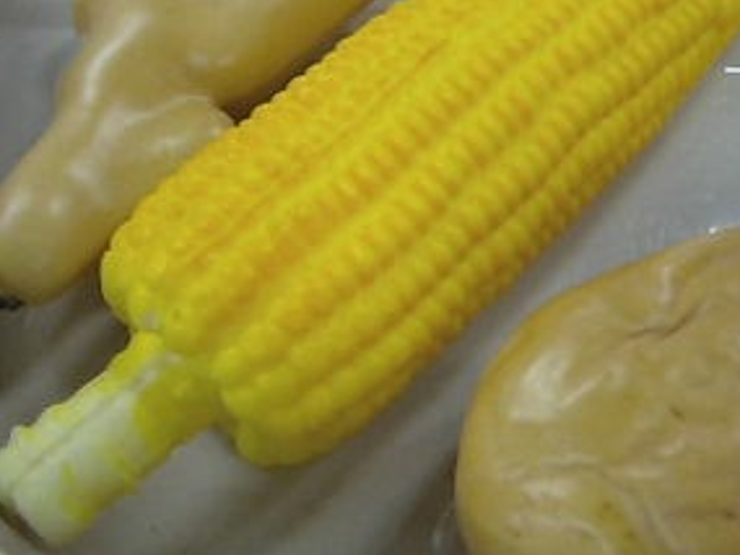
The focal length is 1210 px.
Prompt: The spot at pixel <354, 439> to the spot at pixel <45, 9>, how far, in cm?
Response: 12

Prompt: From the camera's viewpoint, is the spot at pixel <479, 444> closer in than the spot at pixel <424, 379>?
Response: yes

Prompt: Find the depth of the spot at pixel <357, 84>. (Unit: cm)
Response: 21

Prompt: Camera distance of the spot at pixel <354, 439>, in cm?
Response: 23

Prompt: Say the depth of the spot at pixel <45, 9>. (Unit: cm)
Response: 27

